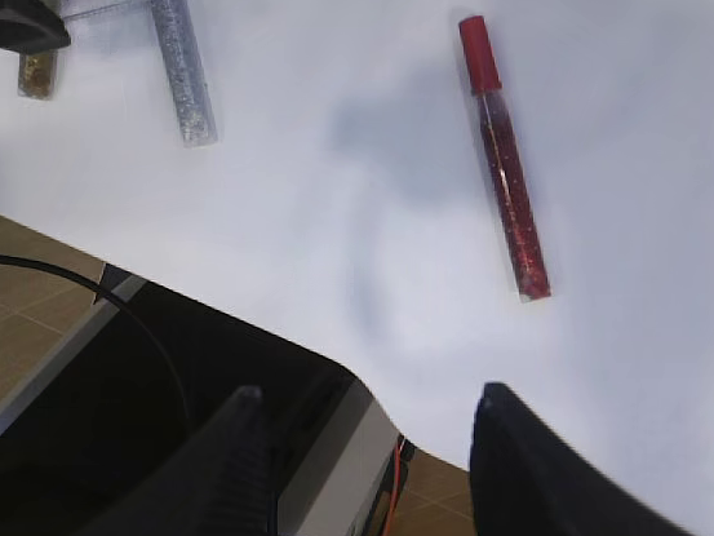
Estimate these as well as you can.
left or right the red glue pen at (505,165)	right
